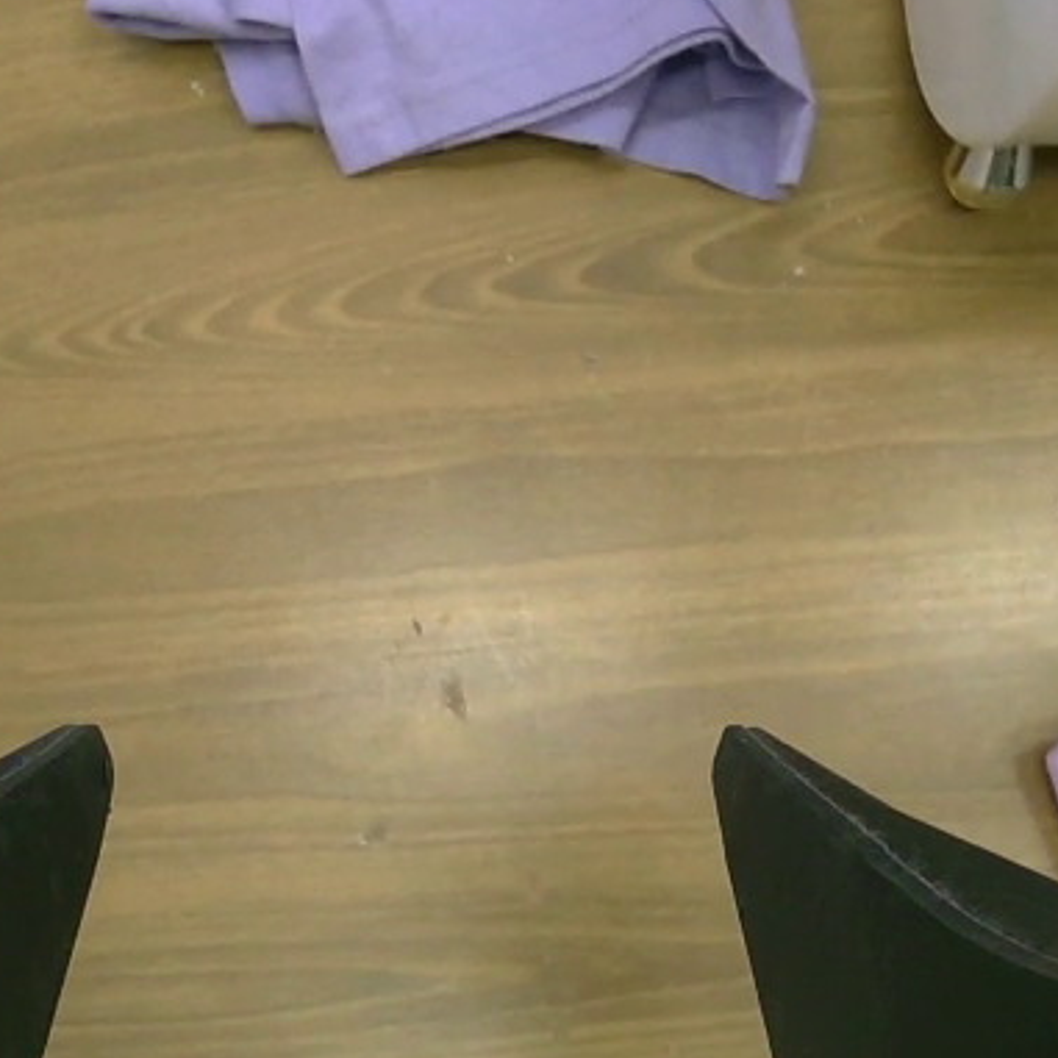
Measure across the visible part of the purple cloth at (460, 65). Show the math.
Real span ~ 18.1 cm
Edges: (226, 65), (803, 65)
Apparent span = 803 - 226 = 577 px
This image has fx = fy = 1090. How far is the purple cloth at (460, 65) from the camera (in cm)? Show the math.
Distance = focal length * real span / apparent span = 1090 * 18.1 / 577 = 34.2 cm
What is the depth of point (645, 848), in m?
0.323
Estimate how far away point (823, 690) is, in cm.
32.2
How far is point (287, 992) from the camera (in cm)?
32.9
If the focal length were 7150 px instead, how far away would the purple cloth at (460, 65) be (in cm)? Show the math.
Distance = focal length * real span / apparent span = 7150 * 18.1 / 577 = 224.3 cm
